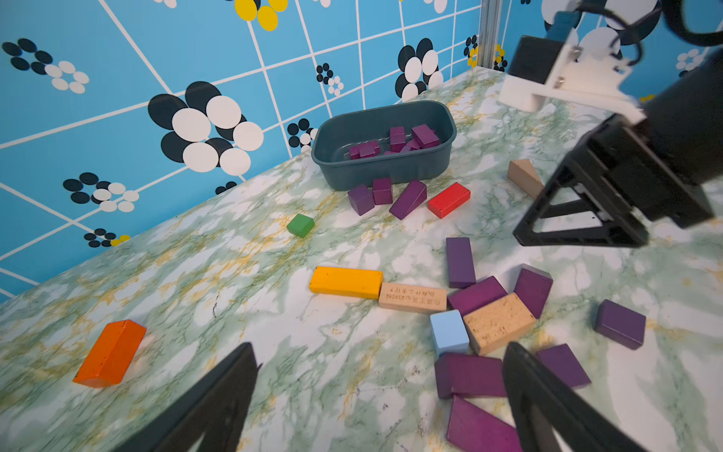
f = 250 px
How wide is the light-blue cube near (x=448, y=325) where the fingers would close on it? Answer in centimetres. Number only.
=> 3.2
Before I go further, how long is the yellow bar near (x=332, y=281)? Answer in centimetres. Number only.
=> 9.0
Give me the range from the camera to the light-blue cube near (x=448, y=325). Answer in centimetres. Number only.
=> 24.7
